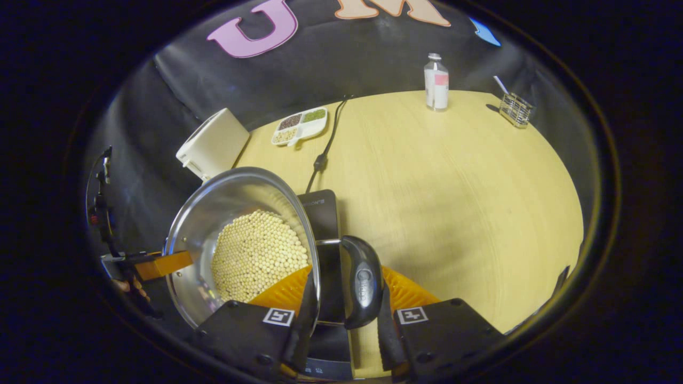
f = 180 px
**Question:** What's the depth of the surface at 237,175 in this frame?
**Answer:** Close to 17.7 cm.

**Question:** Is the surface at 256,229 further back in the scene than the surface at 309,230?
**Answer:** Yes.

**Question:** Which is the more faraway one, the surface at 393,128 or the surface at 392,167?
**Answer:** That would be the surface at 393,128.

**Question:** How far is the surface at 213,252 from me, looking through this camera?
**Answer:** Close to 20.4 cm.

